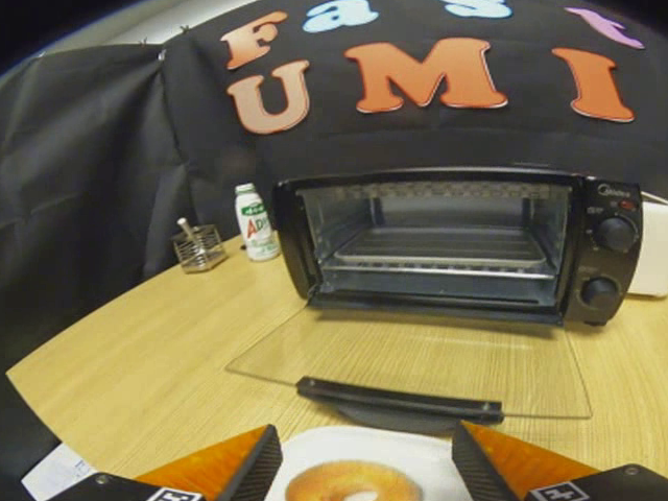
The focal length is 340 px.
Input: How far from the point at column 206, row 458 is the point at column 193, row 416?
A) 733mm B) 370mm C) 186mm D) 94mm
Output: C
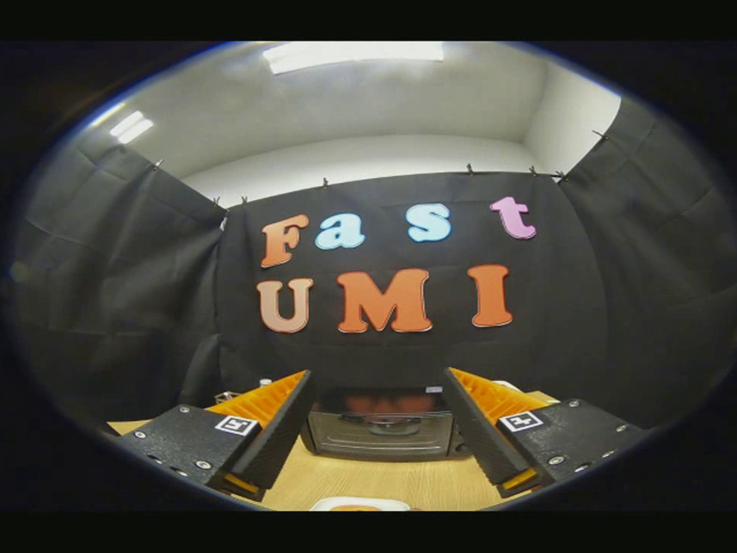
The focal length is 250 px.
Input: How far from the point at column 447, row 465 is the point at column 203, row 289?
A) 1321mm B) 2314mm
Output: A
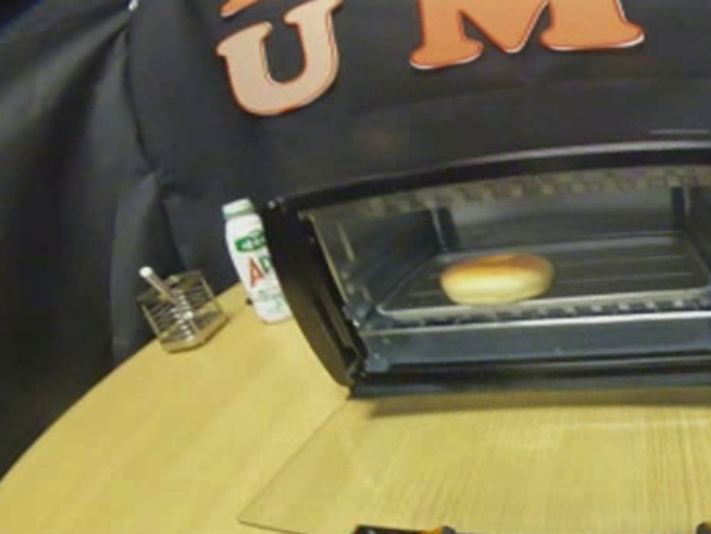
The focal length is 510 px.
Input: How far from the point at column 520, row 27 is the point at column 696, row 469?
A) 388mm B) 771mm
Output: B
